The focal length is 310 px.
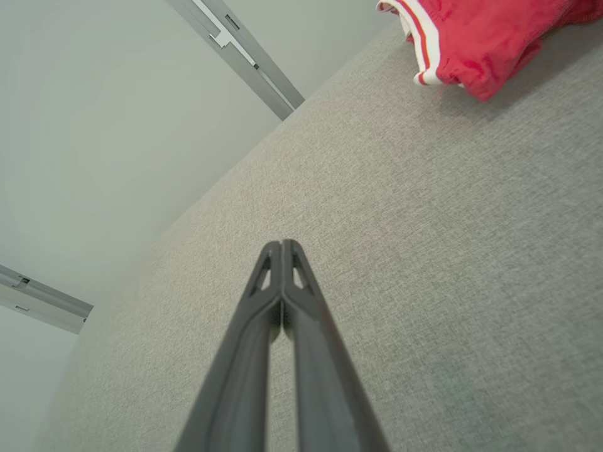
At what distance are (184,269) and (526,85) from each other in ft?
1.147

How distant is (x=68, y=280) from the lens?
975 millimetres

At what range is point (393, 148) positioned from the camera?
238 mm

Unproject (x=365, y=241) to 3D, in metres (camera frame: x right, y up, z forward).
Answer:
(0.041, -0.010, 0.208)

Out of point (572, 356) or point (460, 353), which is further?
point (460, 353)

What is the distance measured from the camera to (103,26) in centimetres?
57.9

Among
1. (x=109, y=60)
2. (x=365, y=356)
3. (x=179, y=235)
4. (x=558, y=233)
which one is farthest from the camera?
(x=109, y=60)

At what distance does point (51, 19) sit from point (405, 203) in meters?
0.782

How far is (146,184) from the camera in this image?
2.656 feet

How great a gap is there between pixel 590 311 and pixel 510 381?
41mm

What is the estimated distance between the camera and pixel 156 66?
64.2cm

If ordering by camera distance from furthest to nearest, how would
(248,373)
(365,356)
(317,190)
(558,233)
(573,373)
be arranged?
(317,190) > (365,356) > (558,233) > (573,373) > (248,373)

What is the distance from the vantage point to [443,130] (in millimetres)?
217

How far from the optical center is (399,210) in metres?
0.204

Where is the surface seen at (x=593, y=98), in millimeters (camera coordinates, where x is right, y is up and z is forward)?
(149, 65, 165)

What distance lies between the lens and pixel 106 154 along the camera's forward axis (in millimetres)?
739

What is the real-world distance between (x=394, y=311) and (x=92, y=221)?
0.956 m

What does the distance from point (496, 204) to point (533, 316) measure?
0.191 ft

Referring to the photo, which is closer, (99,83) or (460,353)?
(460,353)

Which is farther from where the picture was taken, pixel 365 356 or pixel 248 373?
pixel 365 356

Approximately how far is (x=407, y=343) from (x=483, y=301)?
4.1cm

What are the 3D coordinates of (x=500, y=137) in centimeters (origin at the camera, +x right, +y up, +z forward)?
(11.4, 5.2, 18.8)

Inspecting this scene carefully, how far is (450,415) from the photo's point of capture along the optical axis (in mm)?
140
